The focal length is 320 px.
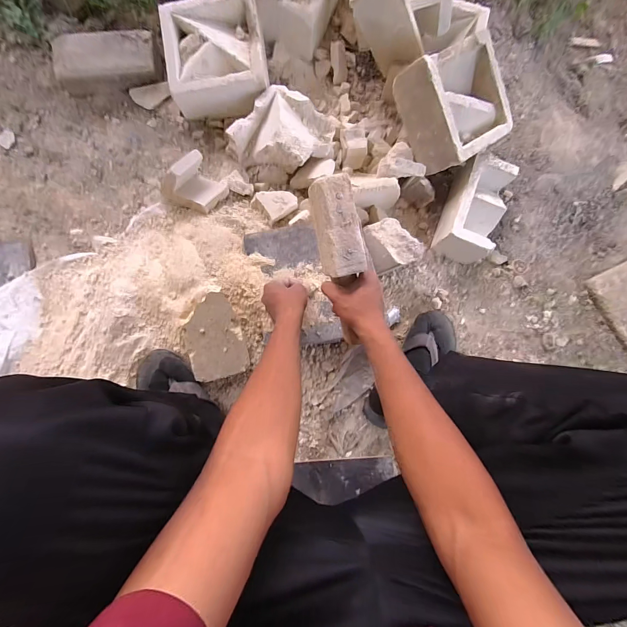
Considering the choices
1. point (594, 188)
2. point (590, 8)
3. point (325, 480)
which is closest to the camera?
point (325, 480)

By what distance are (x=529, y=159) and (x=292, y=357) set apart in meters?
0.772

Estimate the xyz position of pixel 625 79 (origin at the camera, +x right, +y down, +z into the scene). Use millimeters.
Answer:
(1077, -808, 1093)

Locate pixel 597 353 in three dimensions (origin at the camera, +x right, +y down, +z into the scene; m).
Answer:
(0.622, 0.088, 0.693)

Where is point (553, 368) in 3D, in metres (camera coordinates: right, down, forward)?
(0.311, 0.071, 0.410)

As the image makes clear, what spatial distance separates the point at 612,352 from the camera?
2.252 feet

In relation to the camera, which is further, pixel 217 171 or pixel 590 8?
pixel 590 8

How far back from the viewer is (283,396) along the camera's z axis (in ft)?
1.171

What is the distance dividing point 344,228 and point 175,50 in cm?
58.7

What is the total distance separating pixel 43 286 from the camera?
0.657m

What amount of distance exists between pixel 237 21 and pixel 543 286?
893 mm

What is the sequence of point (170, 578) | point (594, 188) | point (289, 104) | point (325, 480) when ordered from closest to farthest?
1. point (170, 578)
2. point (325, 480)
3. point (289, 104)
4. point (594, 188)

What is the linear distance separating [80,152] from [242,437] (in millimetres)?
787

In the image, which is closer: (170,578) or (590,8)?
(170,578)

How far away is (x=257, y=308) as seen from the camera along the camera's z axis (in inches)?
23.65

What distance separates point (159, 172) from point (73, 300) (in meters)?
0.331

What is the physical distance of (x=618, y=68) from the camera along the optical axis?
1.096 m

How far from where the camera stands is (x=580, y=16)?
1100 mm

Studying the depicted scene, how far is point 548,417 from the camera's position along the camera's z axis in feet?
1.124

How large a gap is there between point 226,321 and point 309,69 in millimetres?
668

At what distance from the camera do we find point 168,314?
22.85 inches

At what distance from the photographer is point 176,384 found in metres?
0.554

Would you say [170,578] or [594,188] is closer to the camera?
[170,578]
